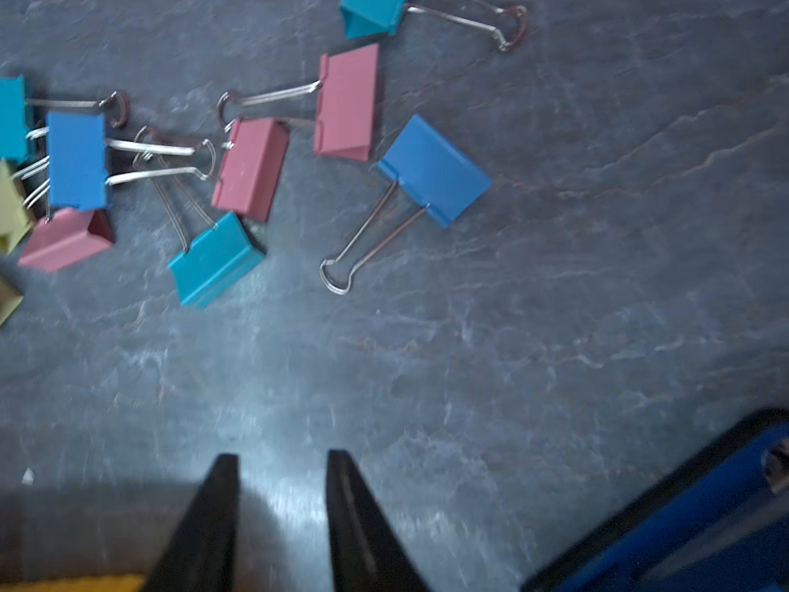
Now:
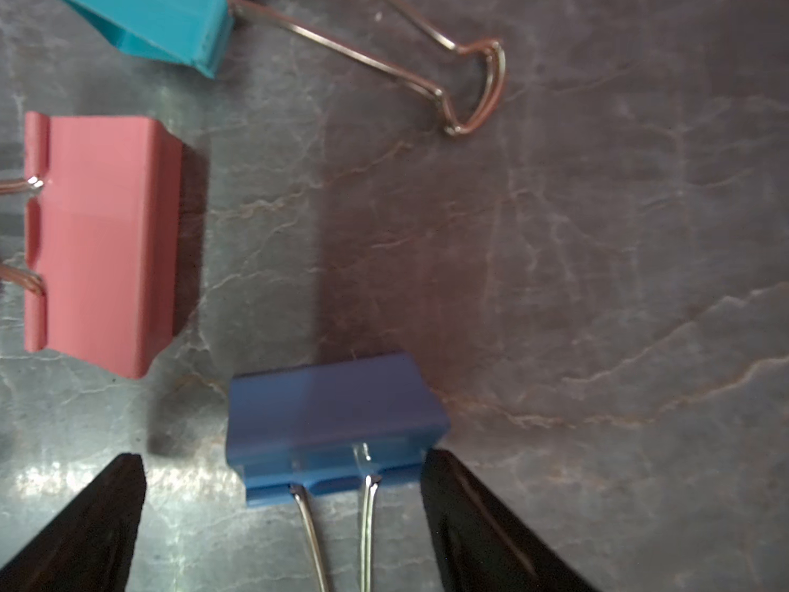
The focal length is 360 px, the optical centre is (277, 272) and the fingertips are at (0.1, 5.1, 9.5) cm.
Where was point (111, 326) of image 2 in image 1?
[355, 133]
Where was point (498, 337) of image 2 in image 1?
[542, 148]
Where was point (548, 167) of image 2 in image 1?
[559, 61]
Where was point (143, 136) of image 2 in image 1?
[371, 55]
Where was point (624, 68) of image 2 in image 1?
[594, 10]
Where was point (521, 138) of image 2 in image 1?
[542, 49]
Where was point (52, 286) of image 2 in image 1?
[326, 123]
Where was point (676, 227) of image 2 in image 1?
[640, 82]
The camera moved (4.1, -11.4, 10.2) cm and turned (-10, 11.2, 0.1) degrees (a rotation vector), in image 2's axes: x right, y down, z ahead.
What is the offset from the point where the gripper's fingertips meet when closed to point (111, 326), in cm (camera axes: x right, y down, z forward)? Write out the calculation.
Match in image 1: (355, 133)
Lens distortion: small, but non-square pixels can throw off triangulation
Estimated depth ≈ 8.2 cm
Right of the camera = (x − centre x) × depth / focal length = (111 − 277) × 8.2 / 360 = -3.8 cm
Down from the camera = (y − centre y) × depth / focal length = (326 − 272) × 8.2 / 360 = 1.2 cm
From the fingertips = (right, down, depth) − fingertips = (-3.8, 1.2, 8.2) − (0.1, 5.1, 9.5) = (-3.9, -3.9, -1.3) cm
Between the fingers? no
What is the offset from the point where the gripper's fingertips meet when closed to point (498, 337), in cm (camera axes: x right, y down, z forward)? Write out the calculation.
Match in image 1: (542, 148)
Lens distortion: small, but non-square pixels can throw off triangulation
Estimated depth ≈ 10.2 cm
Right of the camera = (x − centre x) × depth / focal length = (498 − 277) × 10.2 / 360 = 6.3 cm
Down from the camera = (y − centre y) × depth / focal length = (337 − 272) × 10.2 / 360 = 1.8 cm
From the fingertips = (right, down, depth) − fingertips = (6.3, 1.8, 10.2) − (0.1, 5.1, 9.5) = (6.2, -3.3, 0.7) cm
Between the fingers? no
